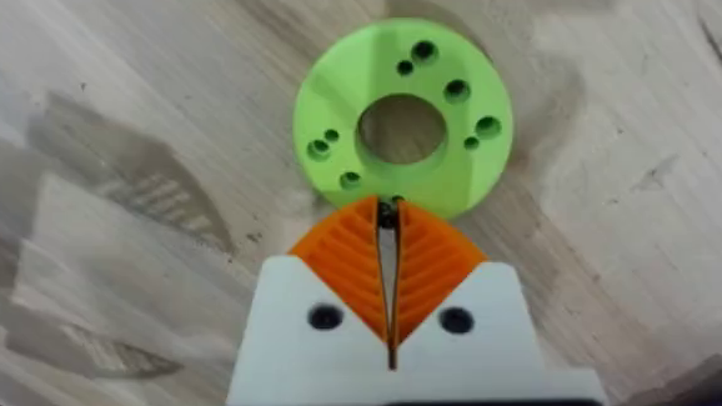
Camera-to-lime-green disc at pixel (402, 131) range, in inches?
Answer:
Close to 7.9 inches.
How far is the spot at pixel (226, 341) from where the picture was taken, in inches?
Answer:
That's 10.9 inches.
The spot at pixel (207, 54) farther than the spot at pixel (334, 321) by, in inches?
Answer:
Something like 2.7 inches.
